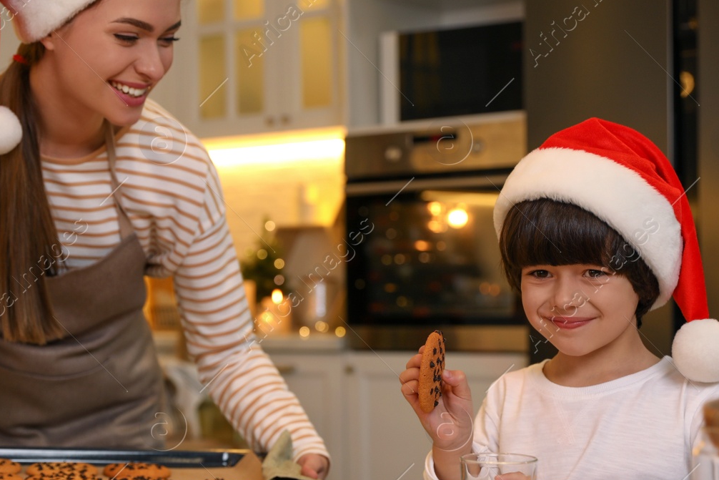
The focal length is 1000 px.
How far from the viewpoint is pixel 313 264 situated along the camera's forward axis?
4062 millimetres

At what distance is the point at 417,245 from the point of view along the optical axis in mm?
3279

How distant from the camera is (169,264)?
1.67 metres

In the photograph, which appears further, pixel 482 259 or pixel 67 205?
pixel 482 259

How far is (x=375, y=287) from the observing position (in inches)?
134

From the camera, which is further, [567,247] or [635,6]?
[635,6]

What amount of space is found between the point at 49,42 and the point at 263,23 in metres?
2.38

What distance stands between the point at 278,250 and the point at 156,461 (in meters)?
2.56

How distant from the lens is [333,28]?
3.67m

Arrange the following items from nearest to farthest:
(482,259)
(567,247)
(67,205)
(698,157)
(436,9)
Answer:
(567,247), (67,205), (698,157), (482,259), (436,9)

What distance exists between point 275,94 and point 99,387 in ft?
7.70

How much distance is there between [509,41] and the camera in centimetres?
315

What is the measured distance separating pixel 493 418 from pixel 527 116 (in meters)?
1.70

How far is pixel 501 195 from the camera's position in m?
1.36

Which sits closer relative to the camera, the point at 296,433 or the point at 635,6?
the point at 296,433

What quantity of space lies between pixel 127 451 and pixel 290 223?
8.81 feet

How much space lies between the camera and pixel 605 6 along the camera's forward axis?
279 centimetres

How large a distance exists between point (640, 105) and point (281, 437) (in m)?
1.75

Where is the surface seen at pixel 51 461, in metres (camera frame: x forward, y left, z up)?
(1.44, 0.46, -0.33)

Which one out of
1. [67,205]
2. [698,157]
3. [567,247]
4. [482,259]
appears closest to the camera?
[567,247]

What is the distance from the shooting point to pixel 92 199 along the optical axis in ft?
5.18

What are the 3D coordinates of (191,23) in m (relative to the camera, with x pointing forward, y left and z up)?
(4.07, 0.68, 0.88)

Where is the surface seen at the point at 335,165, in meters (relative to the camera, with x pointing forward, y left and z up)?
(4.05, 0.10, 0.30)
